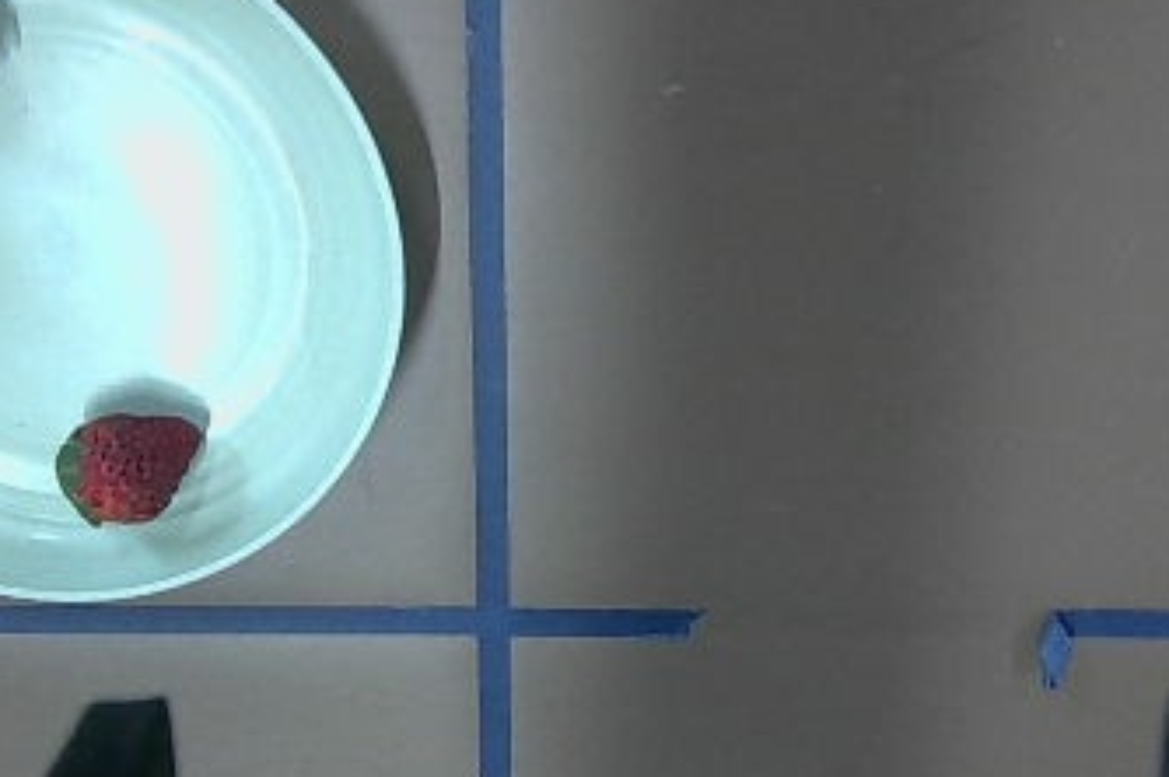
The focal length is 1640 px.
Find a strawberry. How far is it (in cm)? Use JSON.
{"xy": [124, 463], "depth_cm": 44.8}
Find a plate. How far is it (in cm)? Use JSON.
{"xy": [141, 222], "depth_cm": 44.8}
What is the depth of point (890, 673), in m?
0.496
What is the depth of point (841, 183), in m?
0.444
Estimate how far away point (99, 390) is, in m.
0.465
